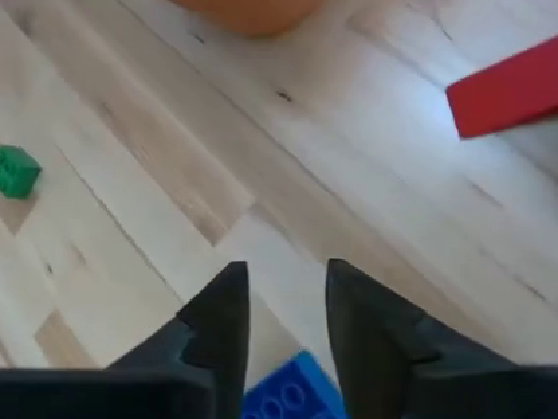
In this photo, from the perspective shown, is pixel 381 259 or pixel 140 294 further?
pixel 140 294

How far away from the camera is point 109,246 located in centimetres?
31.2

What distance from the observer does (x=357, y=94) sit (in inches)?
9.78

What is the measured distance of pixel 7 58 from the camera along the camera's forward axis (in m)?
0.357

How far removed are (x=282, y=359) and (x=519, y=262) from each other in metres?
0.138

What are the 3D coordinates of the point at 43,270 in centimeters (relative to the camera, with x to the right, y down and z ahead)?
(-19.3, 5.0, 33.7)

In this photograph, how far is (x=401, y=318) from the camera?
0.075 m

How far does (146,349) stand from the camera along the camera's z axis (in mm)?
63

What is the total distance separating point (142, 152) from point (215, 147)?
0.195 ft

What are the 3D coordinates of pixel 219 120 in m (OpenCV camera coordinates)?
(-0.040, -0.058, 0.280)

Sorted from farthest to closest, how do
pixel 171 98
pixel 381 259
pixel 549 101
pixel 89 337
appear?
pixel 89 337, pixel 171 98, pixel 381 259, pixel 549 101

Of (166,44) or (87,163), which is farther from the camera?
(87,163)

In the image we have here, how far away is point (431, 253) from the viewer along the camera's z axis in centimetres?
23.4

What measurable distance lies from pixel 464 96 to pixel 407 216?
0.220 ft

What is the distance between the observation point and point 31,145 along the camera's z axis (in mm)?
344

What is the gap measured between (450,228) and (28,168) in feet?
1.014

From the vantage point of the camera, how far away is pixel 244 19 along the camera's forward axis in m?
0.229

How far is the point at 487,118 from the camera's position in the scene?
0.219 meters

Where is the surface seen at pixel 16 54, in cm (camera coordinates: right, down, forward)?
(-22.7, -13.4, 35.2)

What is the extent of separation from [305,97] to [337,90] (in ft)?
0.063

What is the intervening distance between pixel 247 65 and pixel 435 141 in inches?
4.82

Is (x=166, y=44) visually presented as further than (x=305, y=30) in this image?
Yes

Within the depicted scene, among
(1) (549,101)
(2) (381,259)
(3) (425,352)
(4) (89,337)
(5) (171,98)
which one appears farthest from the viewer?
(4) (89,337)
